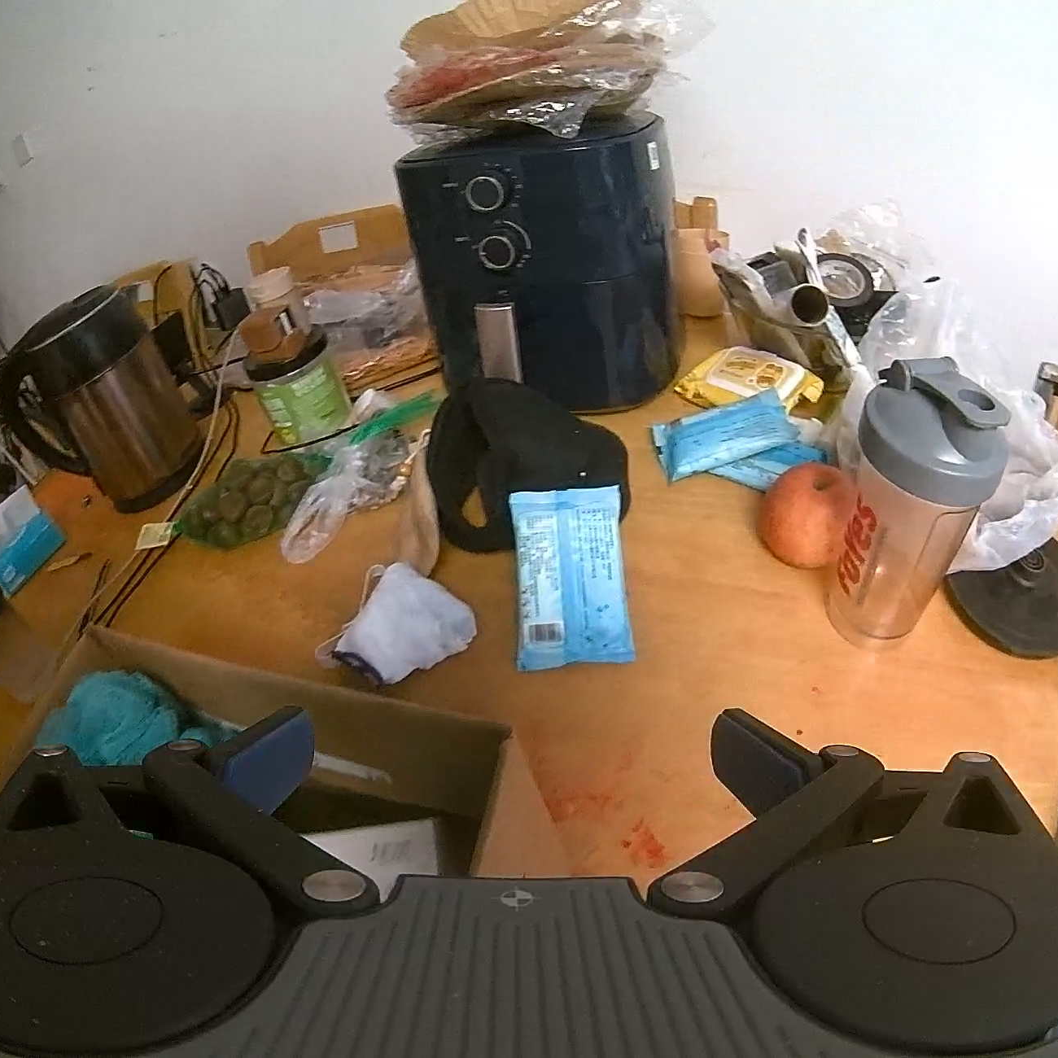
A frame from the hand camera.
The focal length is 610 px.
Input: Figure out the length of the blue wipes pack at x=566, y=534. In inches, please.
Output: Approximately 4.6 inches.
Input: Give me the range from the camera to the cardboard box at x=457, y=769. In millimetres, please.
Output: Roughly 224 millimetres from the viewpoint.
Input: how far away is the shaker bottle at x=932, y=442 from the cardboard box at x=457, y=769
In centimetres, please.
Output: roughly 26.4 centimetres
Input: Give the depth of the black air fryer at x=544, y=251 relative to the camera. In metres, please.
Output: The black air fryer at x=544, y=251 sits about 0.450 metres away.
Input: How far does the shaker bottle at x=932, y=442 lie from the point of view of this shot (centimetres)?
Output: The depth is 24.3 centimetres.
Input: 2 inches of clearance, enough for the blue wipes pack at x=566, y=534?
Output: Nope.
